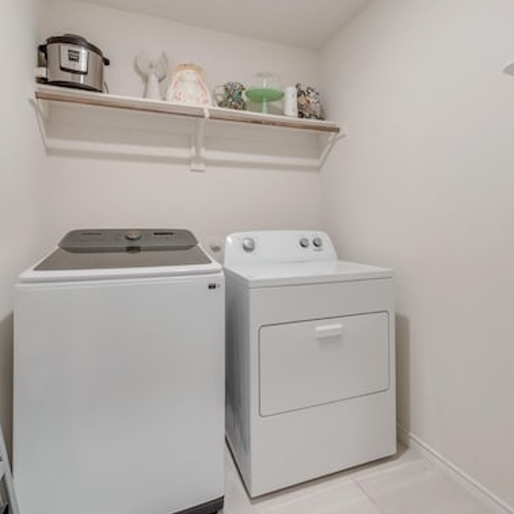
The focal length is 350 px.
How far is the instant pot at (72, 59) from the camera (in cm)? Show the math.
Edge pixels: (37, 63), (109, 63)
Physical size ≈ 36.8 cm
Apparent size = 109 - 37 = 72 px
Depth = focal length * physical size / apparent size = 350 * 36.8 / 72 = 178.9 cm
